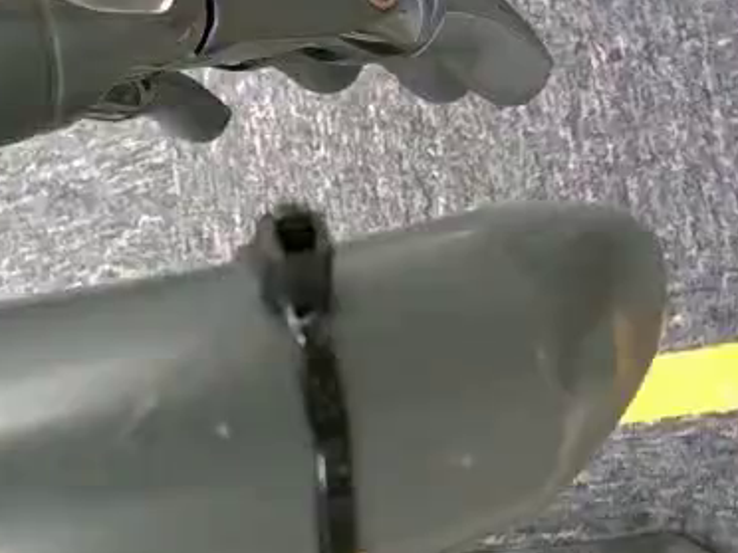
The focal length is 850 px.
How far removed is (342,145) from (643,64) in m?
0.237

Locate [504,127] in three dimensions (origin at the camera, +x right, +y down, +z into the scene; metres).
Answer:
(0.099, -0.109, 0.630)

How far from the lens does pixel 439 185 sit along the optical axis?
2.139ft

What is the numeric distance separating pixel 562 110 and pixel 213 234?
0.318 meters

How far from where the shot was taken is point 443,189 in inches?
25.58

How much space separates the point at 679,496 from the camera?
54.9cm

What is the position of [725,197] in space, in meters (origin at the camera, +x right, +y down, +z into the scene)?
(0.228, -0.051, 0.556)

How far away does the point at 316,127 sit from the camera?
70.7 centimetres

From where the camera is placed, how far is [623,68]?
0.595 meters

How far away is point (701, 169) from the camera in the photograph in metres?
0.565

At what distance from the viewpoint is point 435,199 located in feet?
2.143

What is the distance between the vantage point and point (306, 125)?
713 millimetres

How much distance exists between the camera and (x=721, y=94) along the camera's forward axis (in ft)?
1.855

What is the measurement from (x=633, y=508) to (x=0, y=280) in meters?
0.659

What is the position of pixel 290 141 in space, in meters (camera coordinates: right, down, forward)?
(-0.067, -0.113, 0.719)
